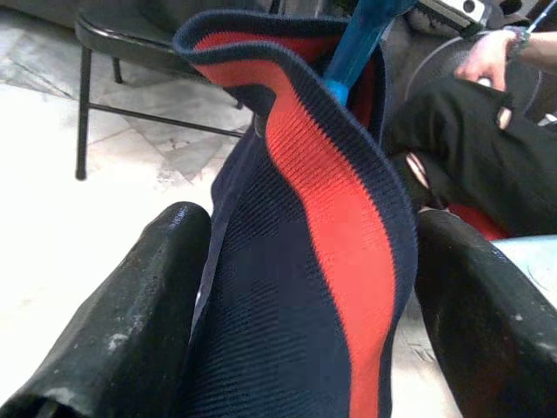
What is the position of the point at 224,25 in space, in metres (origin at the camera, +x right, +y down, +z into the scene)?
(-0.013, -0.045, 0.083)

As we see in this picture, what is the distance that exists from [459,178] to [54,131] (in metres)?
0.937

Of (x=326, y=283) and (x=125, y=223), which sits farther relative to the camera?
(x=125, y=223)

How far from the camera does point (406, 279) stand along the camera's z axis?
0.070 m

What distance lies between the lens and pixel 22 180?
0.785 meters

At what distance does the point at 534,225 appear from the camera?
0.528m

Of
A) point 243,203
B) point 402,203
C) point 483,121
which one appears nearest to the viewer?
point 402,203

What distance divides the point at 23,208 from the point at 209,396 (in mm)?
872

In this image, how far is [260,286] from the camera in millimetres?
78

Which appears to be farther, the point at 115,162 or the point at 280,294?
the point at 115,162

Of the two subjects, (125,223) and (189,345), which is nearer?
(189,345)

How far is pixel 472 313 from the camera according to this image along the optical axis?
0.219ft

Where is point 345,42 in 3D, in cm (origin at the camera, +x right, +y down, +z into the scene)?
(1.5, -3.8, 7.7)

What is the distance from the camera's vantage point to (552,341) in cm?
5.4

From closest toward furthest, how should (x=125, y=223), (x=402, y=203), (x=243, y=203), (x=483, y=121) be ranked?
(x=402, y=203) → (x=243, y=203) → (x=483, y=121) → (x=125, y=223)

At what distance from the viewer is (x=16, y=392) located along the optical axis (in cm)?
5.1

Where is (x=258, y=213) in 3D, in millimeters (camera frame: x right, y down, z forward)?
(-5, 0, 84)

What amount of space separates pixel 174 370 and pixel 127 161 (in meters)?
0.928

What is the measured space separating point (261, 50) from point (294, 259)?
0.142 feet

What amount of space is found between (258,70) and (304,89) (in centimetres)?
1.3

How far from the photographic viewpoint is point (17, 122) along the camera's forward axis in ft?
2.820

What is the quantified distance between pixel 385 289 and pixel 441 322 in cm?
2.0

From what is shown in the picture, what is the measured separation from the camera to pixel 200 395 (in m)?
0.073
